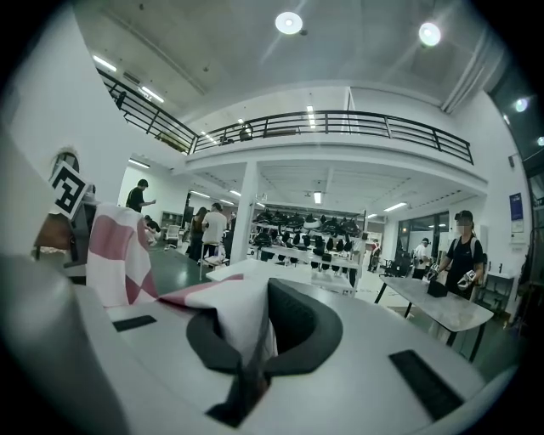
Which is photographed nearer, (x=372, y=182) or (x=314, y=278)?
(x=314, y=278)

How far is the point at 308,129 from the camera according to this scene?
235.4 cm

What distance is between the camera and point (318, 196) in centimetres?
361.9

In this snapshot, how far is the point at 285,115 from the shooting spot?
249.2 centimetres

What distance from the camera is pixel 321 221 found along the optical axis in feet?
8.070

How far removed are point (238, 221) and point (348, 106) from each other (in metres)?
4.411

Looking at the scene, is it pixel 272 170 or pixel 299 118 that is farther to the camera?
pixel 272 170

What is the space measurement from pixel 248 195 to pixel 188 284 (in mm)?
1834

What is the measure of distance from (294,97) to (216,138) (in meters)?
3.438

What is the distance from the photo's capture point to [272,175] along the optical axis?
3608 millimetres

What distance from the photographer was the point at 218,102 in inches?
133.94

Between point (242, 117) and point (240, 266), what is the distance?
677.6 centimetres

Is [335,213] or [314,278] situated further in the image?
[335,213]

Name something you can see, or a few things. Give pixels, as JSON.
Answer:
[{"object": "tablecloth", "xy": [229, 328]}]

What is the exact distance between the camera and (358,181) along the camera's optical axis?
9.491 feet

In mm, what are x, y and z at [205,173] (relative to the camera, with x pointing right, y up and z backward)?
(-2237, 1444, -4046)

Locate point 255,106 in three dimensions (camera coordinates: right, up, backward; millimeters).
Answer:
(-651, 4755, -4610)

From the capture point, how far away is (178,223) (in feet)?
14.558
